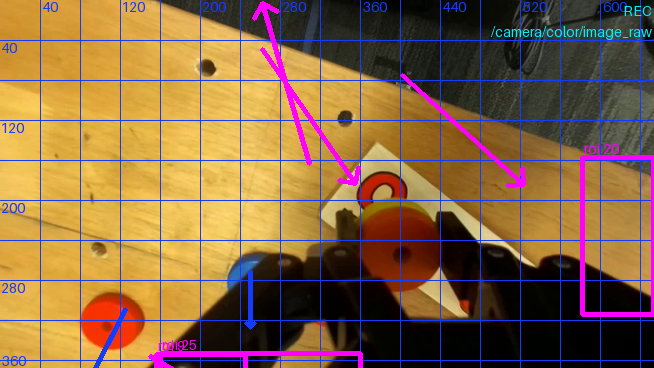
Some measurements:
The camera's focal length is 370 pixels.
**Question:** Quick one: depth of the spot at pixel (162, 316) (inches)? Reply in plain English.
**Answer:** Somewhere near 9.7 inches.

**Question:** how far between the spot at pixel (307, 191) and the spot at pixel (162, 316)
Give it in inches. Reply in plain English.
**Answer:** Roughly 5.1 inches in a straight line.

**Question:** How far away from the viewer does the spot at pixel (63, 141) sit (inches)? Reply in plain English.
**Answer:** Its depth is about 8.5 inches.

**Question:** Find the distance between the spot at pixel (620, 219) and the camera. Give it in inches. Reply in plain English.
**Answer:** It's about 8.8 inches away.

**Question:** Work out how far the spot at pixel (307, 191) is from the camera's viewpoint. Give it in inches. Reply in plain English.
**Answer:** It's roughly 8.7 inches from the lens.

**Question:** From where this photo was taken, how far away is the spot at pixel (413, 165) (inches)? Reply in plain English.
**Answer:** Maybe 8.5 inches.

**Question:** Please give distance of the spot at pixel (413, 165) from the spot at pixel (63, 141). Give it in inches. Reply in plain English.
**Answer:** Somewhere around 7.9 inches.

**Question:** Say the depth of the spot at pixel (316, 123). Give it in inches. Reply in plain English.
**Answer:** 8.2 inches or so.

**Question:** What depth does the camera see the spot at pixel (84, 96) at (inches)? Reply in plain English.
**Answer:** 8.2 inches from the camera.

